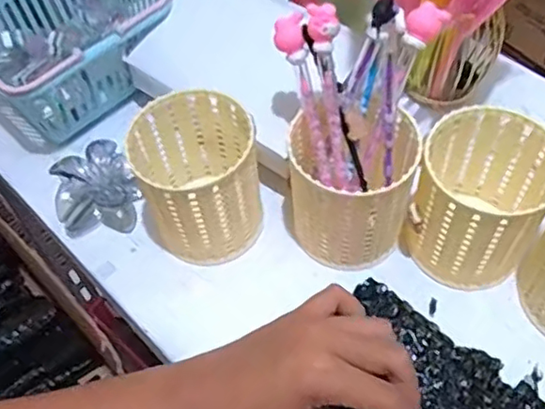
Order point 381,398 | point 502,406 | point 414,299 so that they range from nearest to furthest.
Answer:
point 381,398
point 502,406
point 414,299

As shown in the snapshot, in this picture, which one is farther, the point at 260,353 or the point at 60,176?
the point at 60,176

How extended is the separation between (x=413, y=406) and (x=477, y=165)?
0.18m

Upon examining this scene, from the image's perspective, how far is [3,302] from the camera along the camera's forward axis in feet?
2.55

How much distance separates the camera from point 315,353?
0.34 metres

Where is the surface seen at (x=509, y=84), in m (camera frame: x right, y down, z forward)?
(0.211, -0.107, 0.541)

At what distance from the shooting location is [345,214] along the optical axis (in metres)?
0.39

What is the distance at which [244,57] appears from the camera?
22.86 inches

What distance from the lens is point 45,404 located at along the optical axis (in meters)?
0.35

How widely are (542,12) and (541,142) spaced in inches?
60.69

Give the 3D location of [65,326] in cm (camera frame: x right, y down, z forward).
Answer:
(-26.0, 15.3, 77.2)

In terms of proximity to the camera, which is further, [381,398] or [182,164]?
[182,164]

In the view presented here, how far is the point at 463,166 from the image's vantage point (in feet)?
1.47

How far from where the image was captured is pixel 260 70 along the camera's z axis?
1.946 ft

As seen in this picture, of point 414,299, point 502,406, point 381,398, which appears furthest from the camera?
point 414,299

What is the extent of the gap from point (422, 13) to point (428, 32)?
0.043ft

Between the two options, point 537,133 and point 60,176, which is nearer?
point 537,133

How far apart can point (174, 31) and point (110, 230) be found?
179 mm

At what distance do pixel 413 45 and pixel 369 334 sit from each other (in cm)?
17.7

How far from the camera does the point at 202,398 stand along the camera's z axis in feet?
1.15

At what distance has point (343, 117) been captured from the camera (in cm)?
39.9

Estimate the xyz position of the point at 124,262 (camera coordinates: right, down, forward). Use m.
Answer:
(-0.111, 0.044, 0.461)

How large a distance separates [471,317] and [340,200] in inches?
5.18
